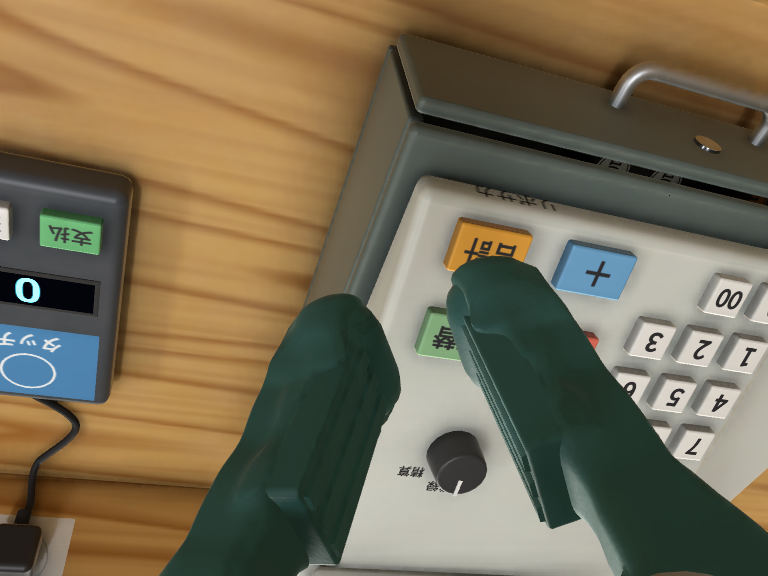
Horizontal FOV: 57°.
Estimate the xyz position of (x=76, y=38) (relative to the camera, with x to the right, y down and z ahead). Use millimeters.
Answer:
(-165, -134, 376)

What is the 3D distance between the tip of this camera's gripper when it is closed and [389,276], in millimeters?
231

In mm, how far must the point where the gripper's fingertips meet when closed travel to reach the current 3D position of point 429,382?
259

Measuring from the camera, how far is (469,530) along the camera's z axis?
440 millimetres

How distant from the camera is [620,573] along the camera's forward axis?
7.4cm

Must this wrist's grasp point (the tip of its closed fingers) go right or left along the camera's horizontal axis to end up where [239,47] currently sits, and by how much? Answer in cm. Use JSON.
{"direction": "left", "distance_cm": 8.7}

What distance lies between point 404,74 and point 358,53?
0.048m

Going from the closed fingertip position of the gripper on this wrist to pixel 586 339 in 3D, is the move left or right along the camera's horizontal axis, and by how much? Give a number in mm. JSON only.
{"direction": "right", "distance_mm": 21}

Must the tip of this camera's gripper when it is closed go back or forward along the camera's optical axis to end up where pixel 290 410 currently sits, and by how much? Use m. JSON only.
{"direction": "back", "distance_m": 0.020}

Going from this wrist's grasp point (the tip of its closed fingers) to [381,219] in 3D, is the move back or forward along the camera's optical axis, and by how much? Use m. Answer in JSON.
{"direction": "forward", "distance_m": 0.233}

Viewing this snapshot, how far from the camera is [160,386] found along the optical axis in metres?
0.567

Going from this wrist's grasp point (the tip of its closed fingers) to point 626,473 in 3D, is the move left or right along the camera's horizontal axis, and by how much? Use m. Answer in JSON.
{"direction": "right", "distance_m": 0.020}

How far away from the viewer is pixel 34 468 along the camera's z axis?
1.981 ft

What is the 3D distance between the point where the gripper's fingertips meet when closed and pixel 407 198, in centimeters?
23.1

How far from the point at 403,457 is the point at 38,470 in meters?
0.394

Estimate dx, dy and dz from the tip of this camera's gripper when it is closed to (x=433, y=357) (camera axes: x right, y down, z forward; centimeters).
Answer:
(1.9, 3.0, 24.7)

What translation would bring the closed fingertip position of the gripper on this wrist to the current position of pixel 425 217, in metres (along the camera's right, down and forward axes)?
(0.013, -0.040, 0.208)

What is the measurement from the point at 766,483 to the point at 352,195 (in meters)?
0.640

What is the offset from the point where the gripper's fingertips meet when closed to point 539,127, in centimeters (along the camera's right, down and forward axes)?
(6.9, -8.5, 21.9)

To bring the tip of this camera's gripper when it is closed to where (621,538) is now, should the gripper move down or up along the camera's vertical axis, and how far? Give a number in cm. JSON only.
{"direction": "down", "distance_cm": 1.8}
